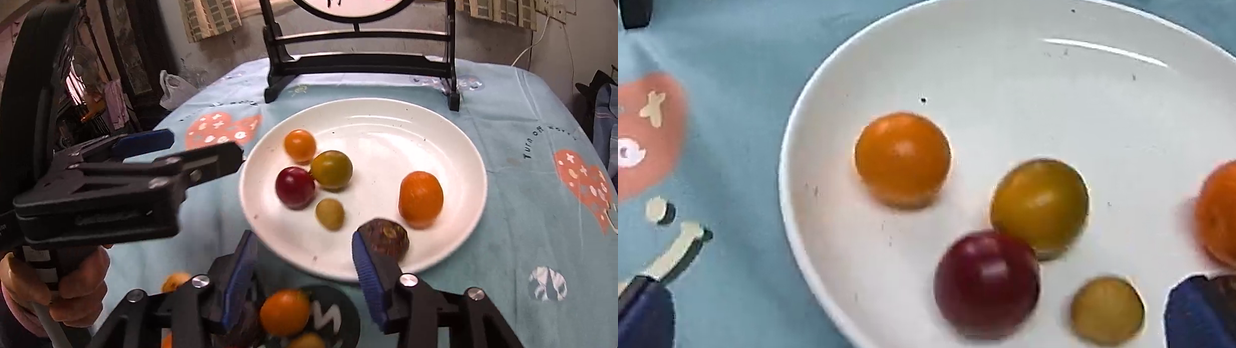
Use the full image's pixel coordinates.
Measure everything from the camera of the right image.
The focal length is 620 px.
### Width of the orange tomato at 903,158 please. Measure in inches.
1.5 inches

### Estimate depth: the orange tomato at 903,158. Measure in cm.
24.2 centimeters

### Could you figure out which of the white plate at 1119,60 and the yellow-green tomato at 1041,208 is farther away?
the white plate

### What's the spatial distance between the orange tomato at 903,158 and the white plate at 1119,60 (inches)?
6.2 inches

